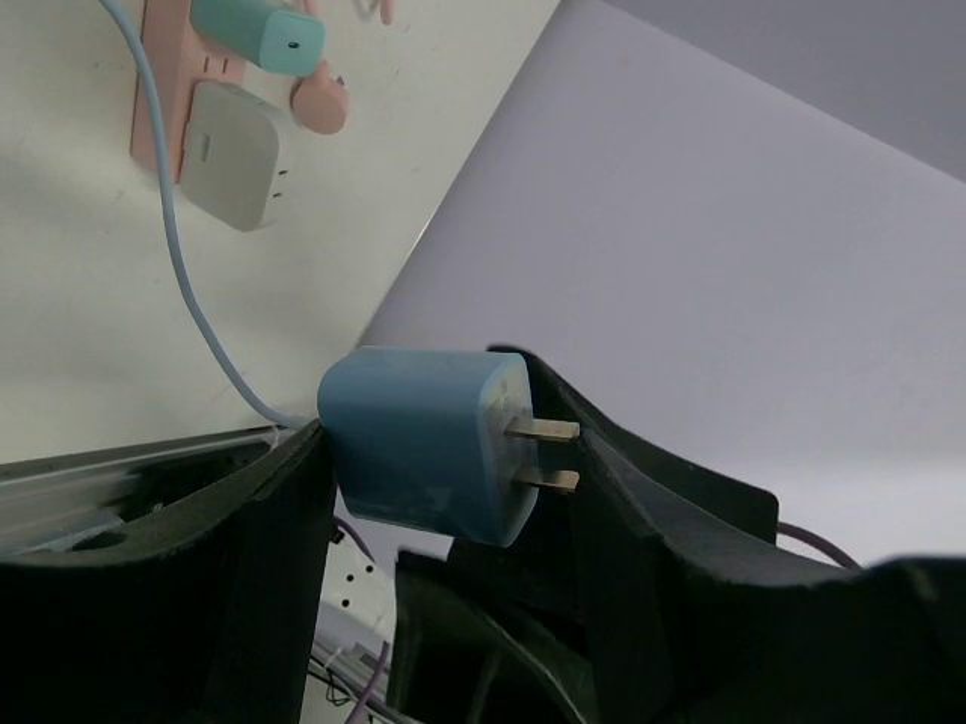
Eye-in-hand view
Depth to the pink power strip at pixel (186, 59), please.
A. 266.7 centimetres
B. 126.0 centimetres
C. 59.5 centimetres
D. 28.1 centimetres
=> D.
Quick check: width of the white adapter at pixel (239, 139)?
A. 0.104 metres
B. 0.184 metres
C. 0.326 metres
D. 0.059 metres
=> D.
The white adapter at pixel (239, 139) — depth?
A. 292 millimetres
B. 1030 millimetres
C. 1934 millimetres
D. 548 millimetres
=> A.
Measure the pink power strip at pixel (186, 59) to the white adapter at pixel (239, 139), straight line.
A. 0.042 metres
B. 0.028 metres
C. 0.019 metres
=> A.
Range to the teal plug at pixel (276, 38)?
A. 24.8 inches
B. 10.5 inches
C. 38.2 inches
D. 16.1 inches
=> B.
